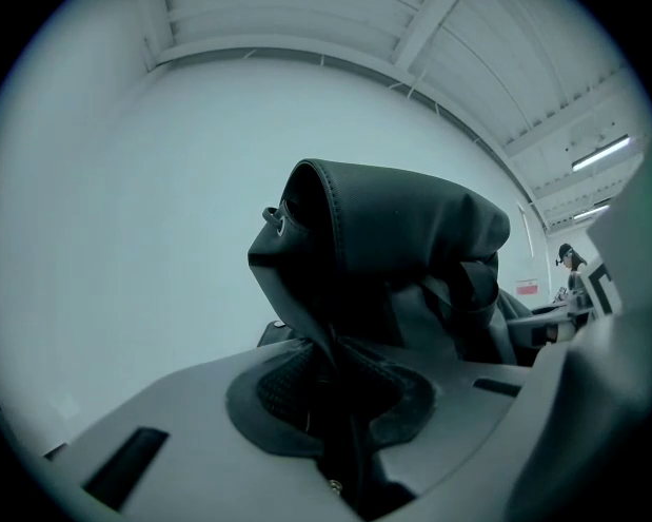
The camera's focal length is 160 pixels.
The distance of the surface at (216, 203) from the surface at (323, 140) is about 484 mm.
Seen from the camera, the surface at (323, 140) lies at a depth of 567 mm.
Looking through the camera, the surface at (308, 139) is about 550 mm away.
